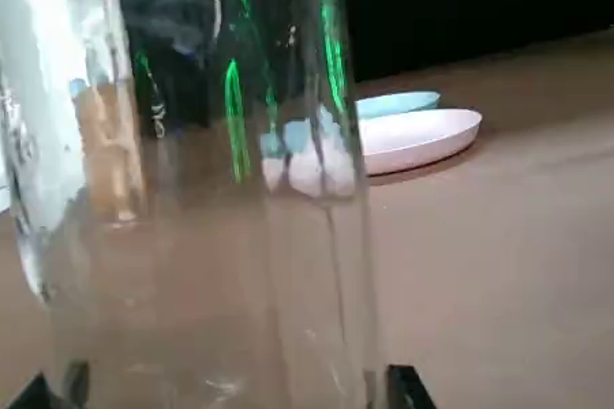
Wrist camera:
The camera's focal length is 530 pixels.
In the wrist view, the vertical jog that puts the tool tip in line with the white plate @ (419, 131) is seven centimetres up.
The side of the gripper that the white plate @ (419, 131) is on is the right.
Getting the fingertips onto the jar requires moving one centimetre left, nine centimetres up and four centimetres back.
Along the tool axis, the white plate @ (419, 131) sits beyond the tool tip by forty centimetres.
